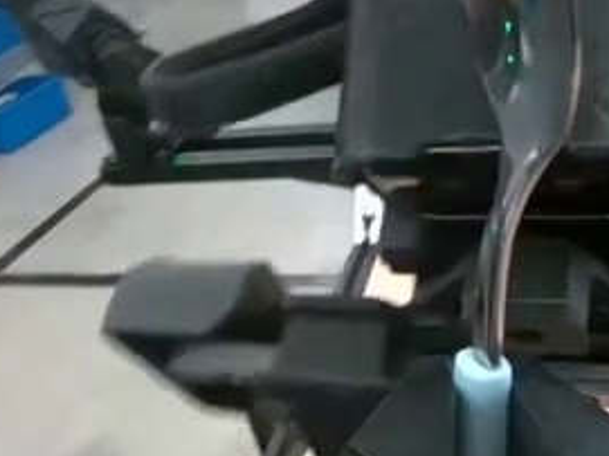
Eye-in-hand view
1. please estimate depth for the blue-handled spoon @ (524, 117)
Close to 9.0 cm.
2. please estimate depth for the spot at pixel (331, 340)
Close to 15.0 cm.
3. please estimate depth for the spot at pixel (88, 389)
Close to 185.9 cm.
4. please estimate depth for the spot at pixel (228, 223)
Close to 253.0 cm.
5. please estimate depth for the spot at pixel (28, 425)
Close to 178.7 cm.
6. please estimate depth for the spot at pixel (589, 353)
Close to 13.4 cm.
